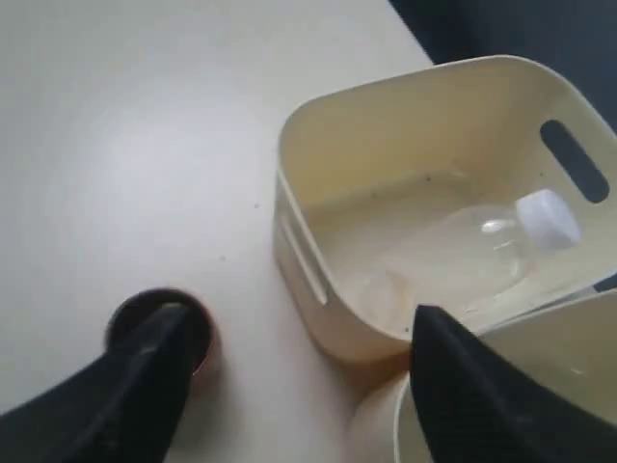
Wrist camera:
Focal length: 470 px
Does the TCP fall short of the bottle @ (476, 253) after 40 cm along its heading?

No

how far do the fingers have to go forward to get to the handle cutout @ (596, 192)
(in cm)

About 27.3 cm

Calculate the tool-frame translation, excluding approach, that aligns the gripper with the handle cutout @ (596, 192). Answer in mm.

Right by 242 mm, then down by 52 mm

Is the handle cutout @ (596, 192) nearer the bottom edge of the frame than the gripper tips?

No

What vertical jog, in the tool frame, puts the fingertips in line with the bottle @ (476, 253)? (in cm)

Down by 11.8 cm

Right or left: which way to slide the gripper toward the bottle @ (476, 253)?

Right

